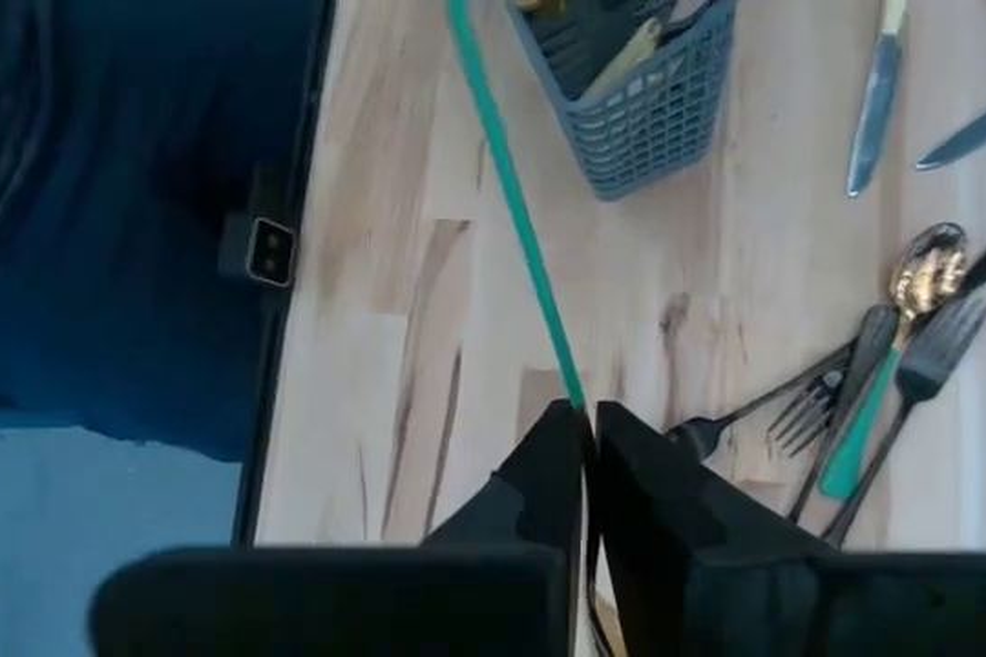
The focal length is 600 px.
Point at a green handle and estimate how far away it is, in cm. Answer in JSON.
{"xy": [842, 471], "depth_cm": 34.4}
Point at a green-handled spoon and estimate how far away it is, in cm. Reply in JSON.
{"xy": [928, 272], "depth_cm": 33.9}
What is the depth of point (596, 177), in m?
0.37
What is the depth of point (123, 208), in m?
0.61
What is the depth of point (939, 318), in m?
0.34
